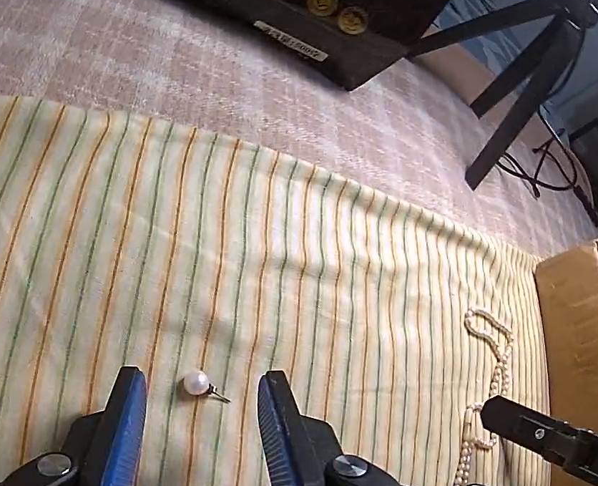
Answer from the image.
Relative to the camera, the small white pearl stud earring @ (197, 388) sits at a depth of 13.8 cm.
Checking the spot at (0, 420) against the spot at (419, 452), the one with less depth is the spot at (0, 420).
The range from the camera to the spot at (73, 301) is 12.5 cm.
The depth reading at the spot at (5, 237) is 11.7 cm.
